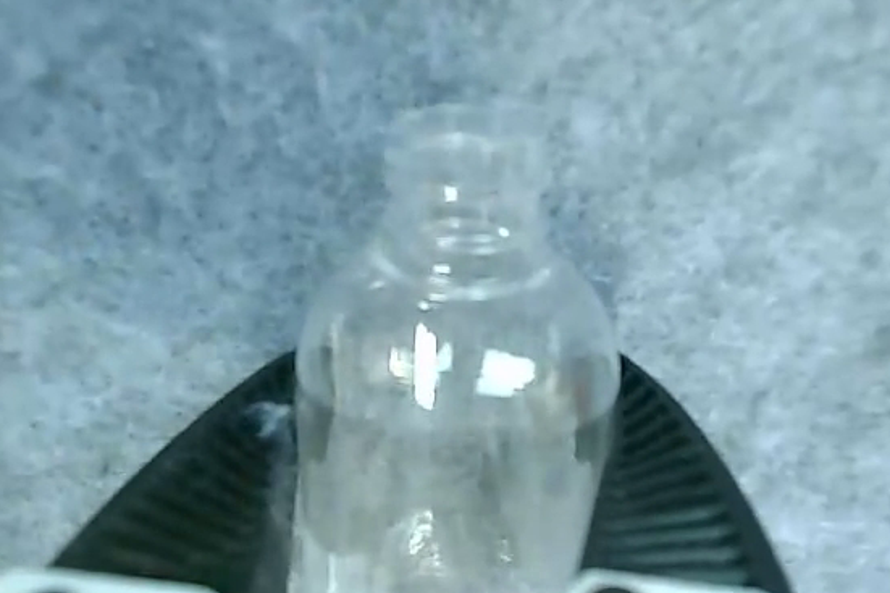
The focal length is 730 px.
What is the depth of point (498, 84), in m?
0.103
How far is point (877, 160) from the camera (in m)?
0.106
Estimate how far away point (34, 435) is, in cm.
13.4
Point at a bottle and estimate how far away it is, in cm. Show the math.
Position in the image: (459, 365)
Edges: (297, 360), (617, 362)
Span in pixels = √((617 - 297)² + (362 - 360)²) = 320 px
Real span ≈ 4.9 cm
Depth = focal length × real span / span in pixels = 730 × 4.9 / 320 = 11.2 cm
